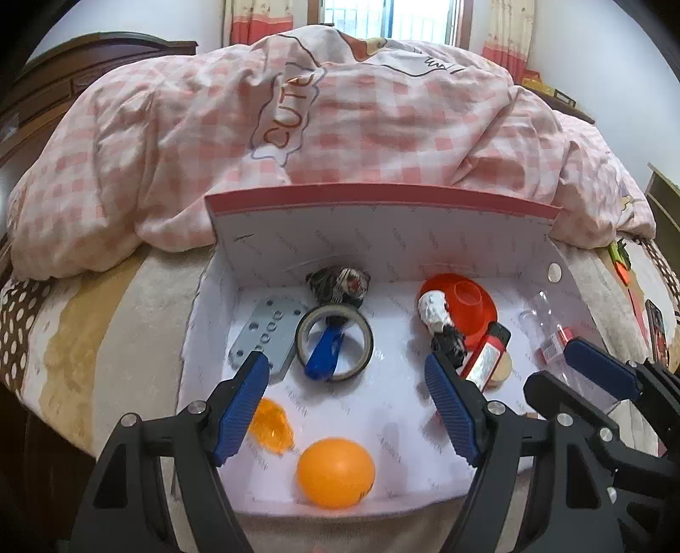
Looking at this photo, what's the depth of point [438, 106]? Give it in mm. The distance from the camera to point [438, 106] is 210 mm.
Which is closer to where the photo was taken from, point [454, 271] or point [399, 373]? Of point [399, 373] and point [454, 271], the one nearer the lens is point [399, 373].
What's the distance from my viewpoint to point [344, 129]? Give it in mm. Looking through the camera, point [344, 129] is about 213 mm away.
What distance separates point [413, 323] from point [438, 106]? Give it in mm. distance from point [413, 323] to point [438, 106] is roughly 220 mm
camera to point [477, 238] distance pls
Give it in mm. Point [477, 238] is at a depth of 186 mm.
